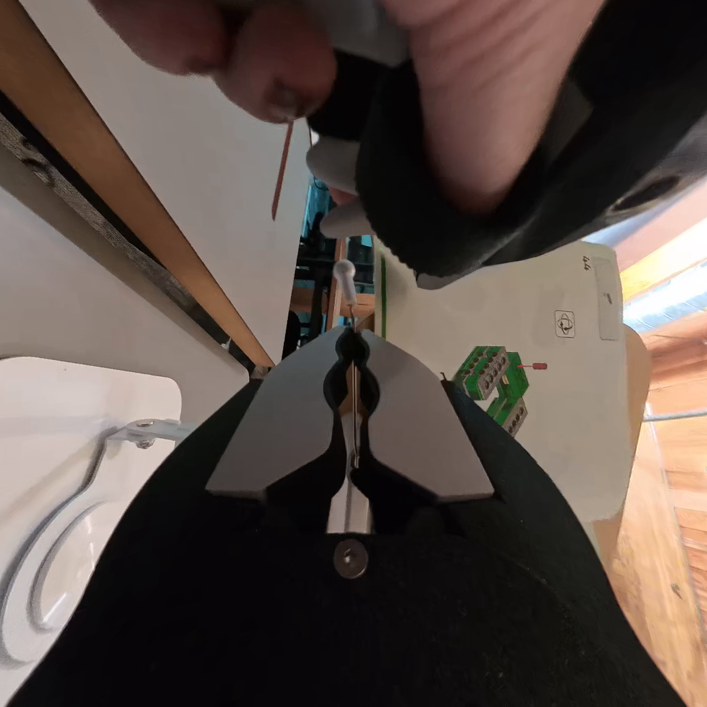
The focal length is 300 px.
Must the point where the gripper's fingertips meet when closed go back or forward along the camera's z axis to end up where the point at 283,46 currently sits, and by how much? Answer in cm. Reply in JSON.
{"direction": "back", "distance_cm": 10.0}

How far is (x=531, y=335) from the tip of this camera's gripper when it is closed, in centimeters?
9.4

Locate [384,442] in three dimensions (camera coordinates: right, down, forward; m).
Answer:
(0.008, 0.022, 0.074)

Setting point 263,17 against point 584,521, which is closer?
point 263,17

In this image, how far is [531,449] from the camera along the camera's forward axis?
0.504 feet

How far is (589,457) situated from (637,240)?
103.15 inches

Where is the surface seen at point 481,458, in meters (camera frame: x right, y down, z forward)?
(0.030, 0.025, 0.071)

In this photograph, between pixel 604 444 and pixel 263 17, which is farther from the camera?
pixel 604 444

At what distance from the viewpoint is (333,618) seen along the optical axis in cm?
4.3

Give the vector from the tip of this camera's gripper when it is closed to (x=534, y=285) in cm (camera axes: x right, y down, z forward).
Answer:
(9.9, -2.7, 1.8)

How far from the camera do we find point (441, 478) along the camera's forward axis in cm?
6.6

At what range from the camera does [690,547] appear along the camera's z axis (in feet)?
7.056

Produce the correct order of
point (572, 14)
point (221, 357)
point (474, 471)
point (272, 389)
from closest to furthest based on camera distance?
point (572, 14) → point (474, 471) → point (272, 389) → point (221, 357)

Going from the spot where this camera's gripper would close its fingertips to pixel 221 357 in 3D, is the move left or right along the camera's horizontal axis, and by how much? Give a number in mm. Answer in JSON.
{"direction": "left", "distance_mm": 162}

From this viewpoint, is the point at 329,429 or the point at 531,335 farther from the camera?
the point at 531,335

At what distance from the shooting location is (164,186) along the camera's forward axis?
0.161m

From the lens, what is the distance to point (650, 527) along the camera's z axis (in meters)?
2.249

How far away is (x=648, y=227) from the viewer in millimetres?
1831

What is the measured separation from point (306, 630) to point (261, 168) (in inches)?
14.66

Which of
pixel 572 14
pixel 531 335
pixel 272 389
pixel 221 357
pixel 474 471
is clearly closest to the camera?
pixel 572 14

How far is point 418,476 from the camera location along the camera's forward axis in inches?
2.61

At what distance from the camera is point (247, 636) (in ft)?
0.135

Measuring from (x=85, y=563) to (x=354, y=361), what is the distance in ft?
0.669

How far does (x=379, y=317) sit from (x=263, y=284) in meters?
0.254

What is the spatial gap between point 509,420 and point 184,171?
9.17 inches

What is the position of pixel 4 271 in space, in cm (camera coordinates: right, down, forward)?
(-15.5, -3.6, 13.2)

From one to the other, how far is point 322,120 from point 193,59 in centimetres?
4.2
